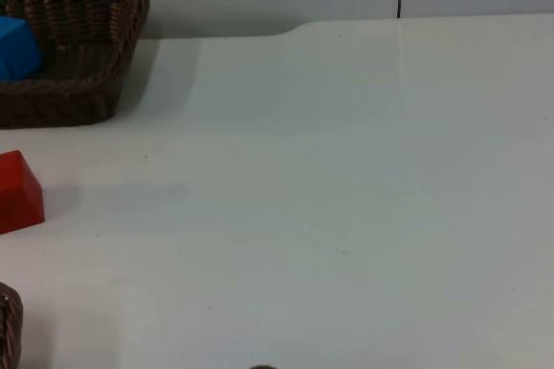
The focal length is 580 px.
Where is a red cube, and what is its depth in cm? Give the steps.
Location: (18, 194)
Opposite edges: (22, 154), (22, 227)
Size in the image = 227 - 154 = 73 px
True size ≈ 6.6 cm
Distance = focal length * true size / size in the image = 580 * 6.6 / 73 = 52.4 cm
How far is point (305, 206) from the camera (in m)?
0.532
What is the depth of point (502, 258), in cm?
48.3
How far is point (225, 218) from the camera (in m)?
0.528
